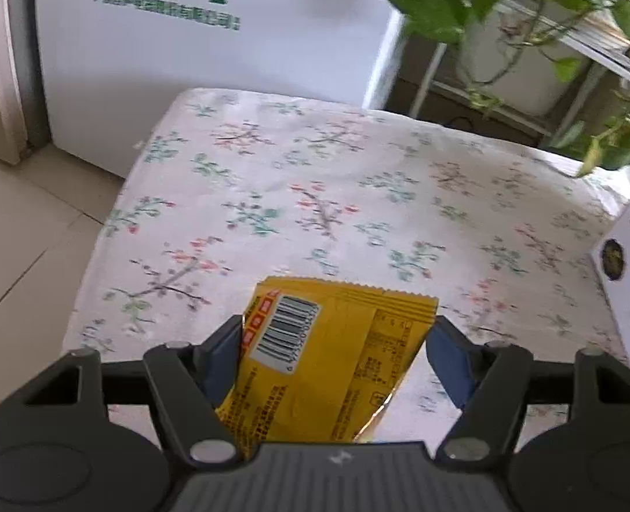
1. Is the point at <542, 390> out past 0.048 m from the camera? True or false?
True
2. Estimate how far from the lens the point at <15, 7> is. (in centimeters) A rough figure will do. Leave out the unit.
46
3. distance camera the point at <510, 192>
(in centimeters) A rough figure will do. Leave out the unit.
39
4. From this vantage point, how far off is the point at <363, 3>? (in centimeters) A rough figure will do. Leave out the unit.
35
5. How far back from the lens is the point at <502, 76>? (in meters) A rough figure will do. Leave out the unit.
0.61
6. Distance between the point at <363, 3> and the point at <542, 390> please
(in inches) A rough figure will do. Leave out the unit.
15
